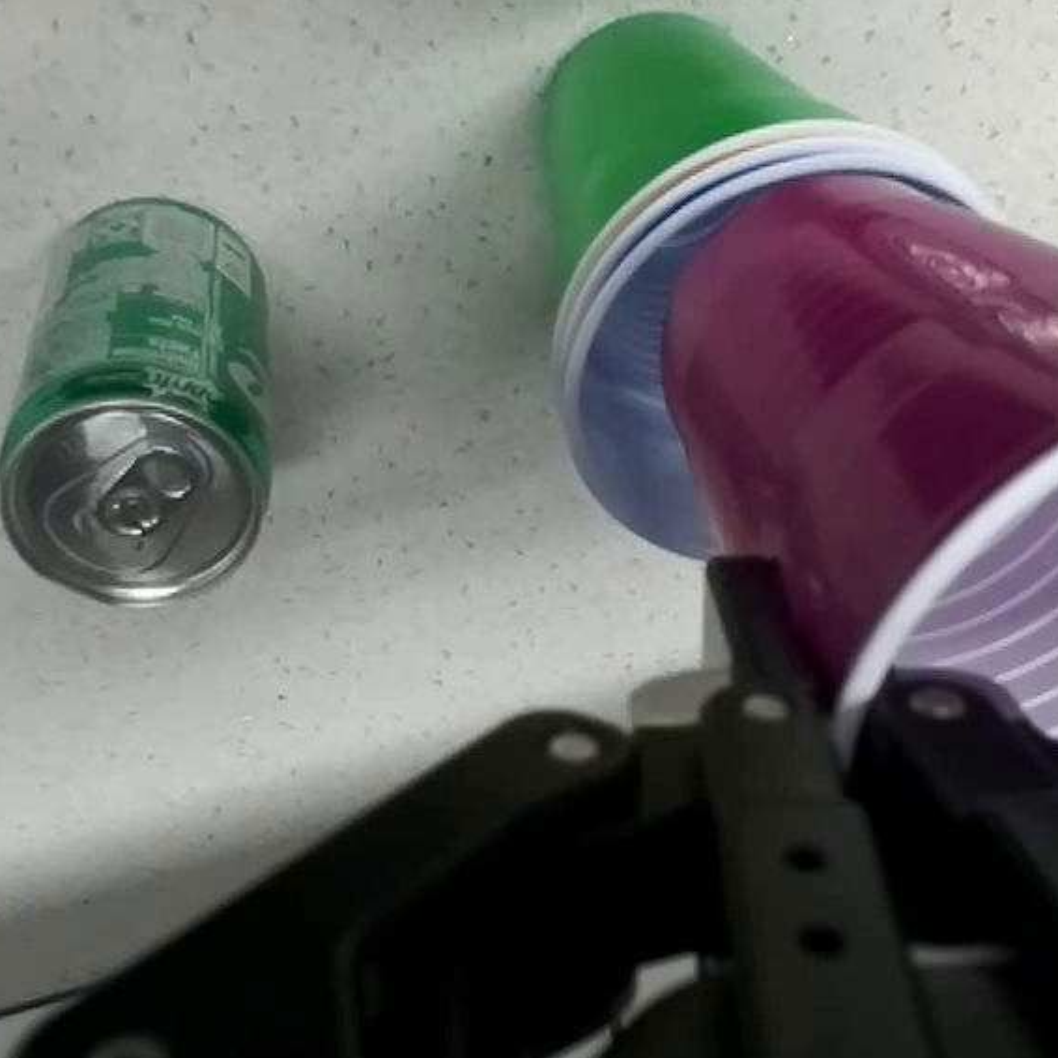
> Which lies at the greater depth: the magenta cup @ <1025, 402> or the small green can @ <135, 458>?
Measured from the camera, the farther of the magenta cup @ <1025, 402> and the small green can @ <135, 458> is the small green can.
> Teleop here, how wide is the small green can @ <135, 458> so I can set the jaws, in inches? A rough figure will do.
Edge to edge, the small green can @ <135, 458> spans 2 in.
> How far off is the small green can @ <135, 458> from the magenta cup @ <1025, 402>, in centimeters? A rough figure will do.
The actual distance between the magenta cup @ <1025, 402> and the small green can @ <135, 458> is close to 20 cm.
